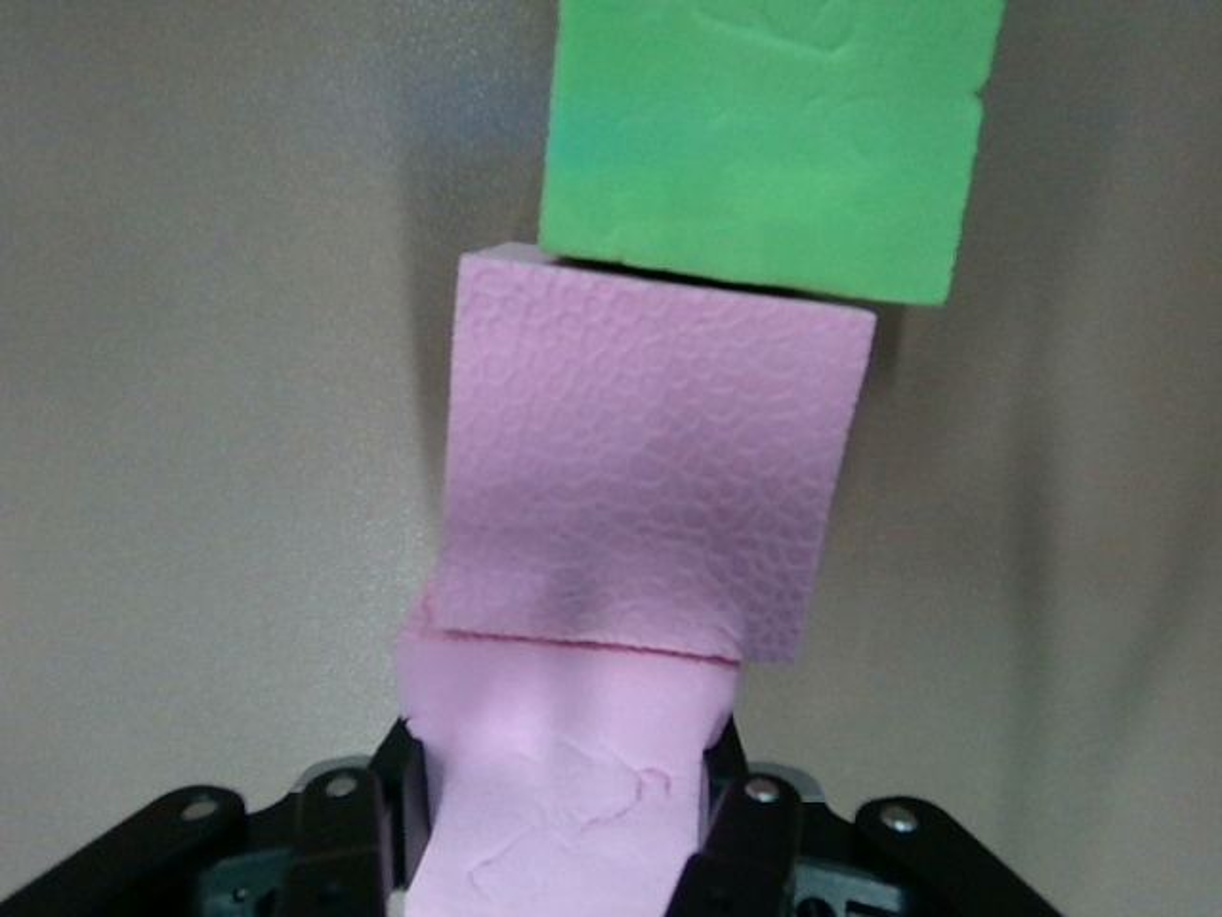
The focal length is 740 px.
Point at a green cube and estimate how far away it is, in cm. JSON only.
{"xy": [739, 142], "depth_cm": 9.9}
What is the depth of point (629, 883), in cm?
13.7
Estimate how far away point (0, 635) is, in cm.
18.6
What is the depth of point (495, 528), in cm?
11.2
